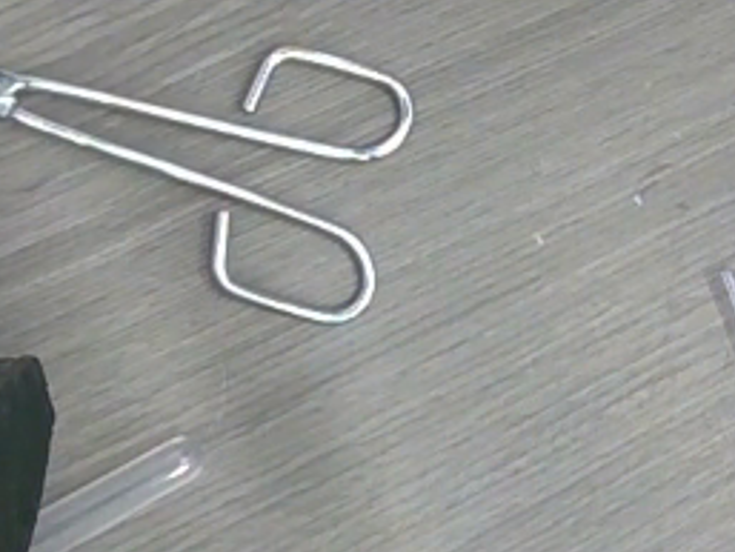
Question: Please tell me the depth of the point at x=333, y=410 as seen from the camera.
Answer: 35.8 cm

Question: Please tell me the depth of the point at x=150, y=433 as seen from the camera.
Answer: 34.9 cm

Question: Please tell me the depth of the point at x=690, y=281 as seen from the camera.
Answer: 38.0 cm

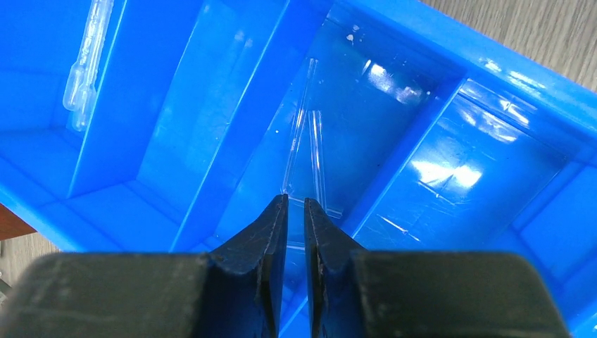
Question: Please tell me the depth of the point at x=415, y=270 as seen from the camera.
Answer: 3.3 cm

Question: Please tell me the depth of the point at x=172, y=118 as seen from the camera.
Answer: 23.2 cm

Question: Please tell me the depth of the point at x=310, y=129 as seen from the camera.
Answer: 20.4 cm

